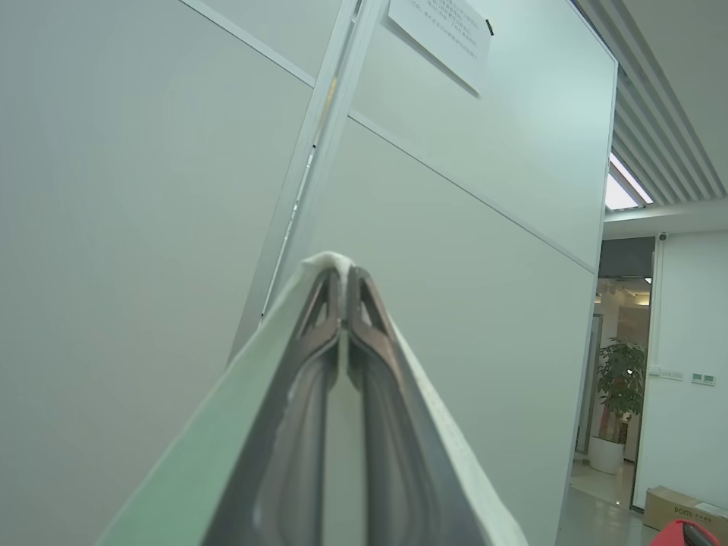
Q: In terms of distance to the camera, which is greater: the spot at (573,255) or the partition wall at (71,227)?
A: The spot at (573,255).
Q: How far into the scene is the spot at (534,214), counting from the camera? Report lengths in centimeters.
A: 96.1 centimeters.
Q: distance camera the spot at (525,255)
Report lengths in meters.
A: 0.960 meters.
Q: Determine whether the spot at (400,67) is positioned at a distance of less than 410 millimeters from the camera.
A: No.
